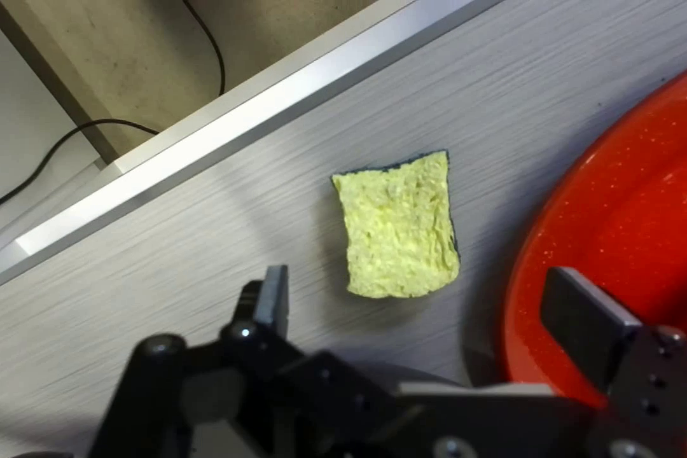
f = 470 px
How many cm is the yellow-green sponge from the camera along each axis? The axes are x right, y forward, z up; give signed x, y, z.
(3.6, 21.6, 0.0)

